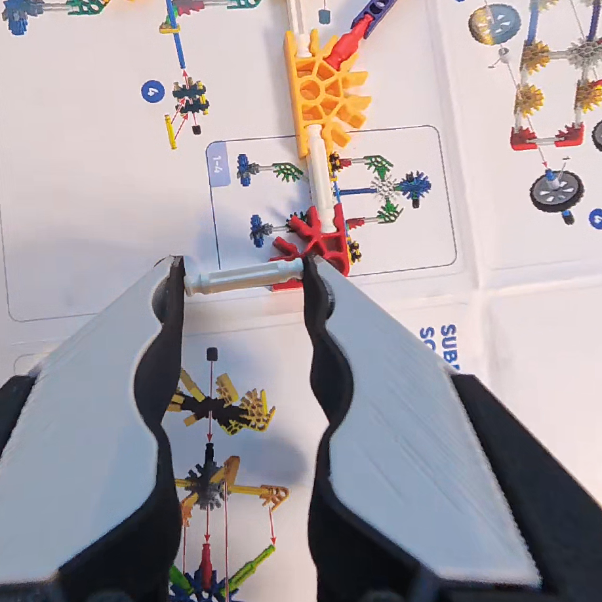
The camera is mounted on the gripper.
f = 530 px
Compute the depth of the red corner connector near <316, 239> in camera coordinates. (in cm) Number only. 15.8
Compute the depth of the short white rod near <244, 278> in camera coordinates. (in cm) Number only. 14.9
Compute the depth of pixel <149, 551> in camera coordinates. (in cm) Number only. 6.8
